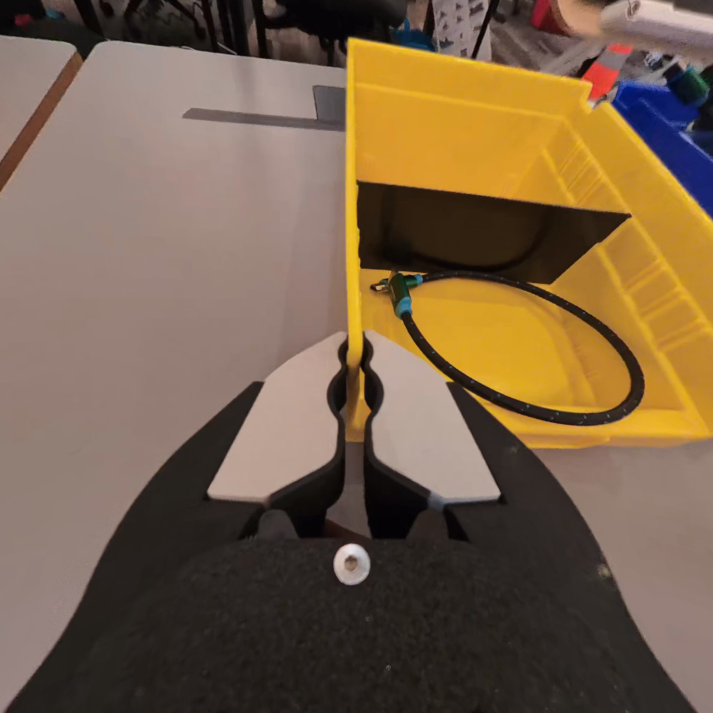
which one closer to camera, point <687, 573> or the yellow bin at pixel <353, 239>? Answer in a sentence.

When point <687, 573> and the yellow bin at pixel <353, 239> are compared by distance to the camera, the closer is the yellow bin at pixel <353, 239>.

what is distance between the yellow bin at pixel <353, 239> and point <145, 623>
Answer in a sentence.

The distance separating the yellow bin at pixel <353, 239> and point <145, 623> is roughly 13.5 cm.

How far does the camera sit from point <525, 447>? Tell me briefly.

Measured from the camera, point <525, 447> is 7.4 cm away.

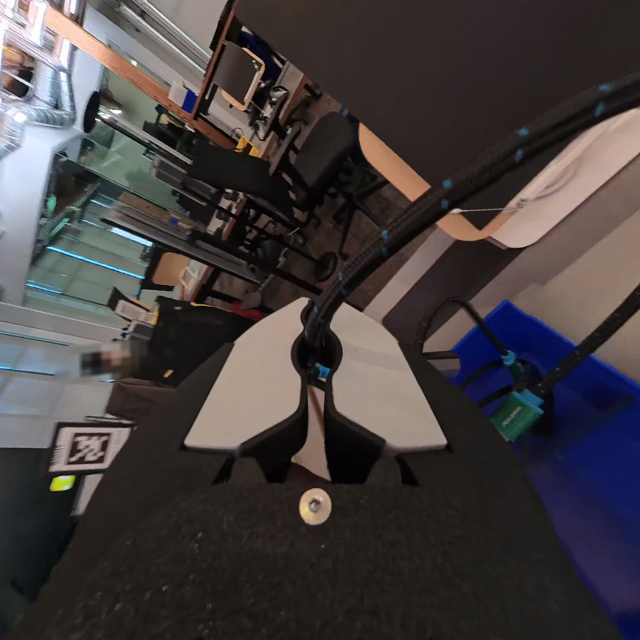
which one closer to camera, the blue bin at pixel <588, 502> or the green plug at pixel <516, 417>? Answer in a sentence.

When the blue bin at pixel <588, 502> and the green plug at pixel <516, 417> are compared by distance to the camera, the closer is the green plug.

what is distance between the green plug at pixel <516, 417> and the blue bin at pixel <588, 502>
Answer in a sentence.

The distance separating the green plug at pixel <516, 417> and the blue bin at pixel <588, 502> is roughly 16.9 cm.

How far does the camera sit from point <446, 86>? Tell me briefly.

Measured from the camera, point <446, 86> is 31.2 cm away.

